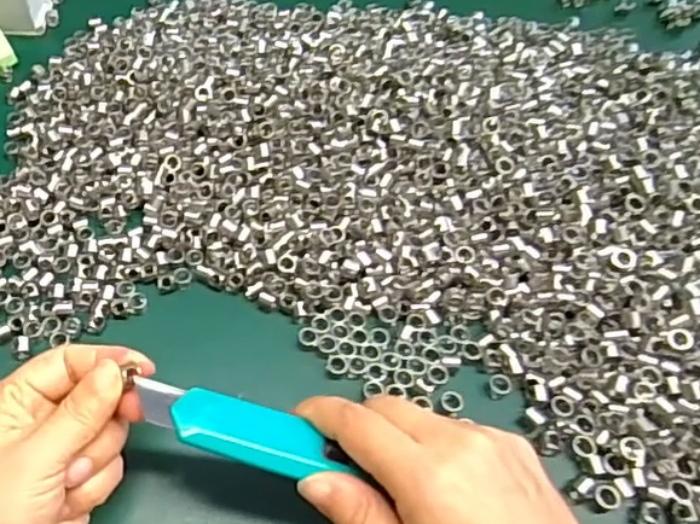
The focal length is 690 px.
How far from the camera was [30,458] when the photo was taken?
0.248 meters

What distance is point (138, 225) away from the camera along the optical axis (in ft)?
1.277

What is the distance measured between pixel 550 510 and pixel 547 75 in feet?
1.017

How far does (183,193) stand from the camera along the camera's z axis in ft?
1.301

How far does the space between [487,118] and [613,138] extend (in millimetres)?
80

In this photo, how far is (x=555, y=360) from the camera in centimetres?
37.2

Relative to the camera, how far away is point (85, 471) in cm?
27.1

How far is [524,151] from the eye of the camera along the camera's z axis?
0.434 metres

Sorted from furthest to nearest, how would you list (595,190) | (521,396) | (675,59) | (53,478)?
(675,59) → (595,190) → (521,396) → (53,478)

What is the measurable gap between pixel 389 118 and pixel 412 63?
4.8cm

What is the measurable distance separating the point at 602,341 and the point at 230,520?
8.02 inches

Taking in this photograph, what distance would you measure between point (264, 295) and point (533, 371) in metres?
0.140

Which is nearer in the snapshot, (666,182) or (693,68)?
(666,182)

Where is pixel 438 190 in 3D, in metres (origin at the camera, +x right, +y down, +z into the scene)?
(0.047, -0.042, 0.413)

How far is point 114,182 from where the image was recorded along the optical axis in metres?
0.396

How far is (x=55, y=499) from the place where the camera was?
0.835ft

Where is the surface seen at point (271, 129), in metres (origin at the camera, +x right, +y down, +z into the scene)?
(-0.050, -0.081, 0.418)

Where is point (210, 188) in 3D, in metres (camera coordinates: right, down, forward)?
(-0.083, -0.043, 0.398)

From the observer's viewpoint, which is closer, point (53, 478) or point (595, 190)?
point (53, 478)

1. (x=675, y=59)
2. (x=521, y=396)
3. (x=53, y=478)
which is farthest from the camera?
(x=675, y=59)

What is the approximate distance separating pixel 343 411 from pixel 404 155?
0.191m

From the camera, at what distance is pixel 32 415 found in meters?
0.270
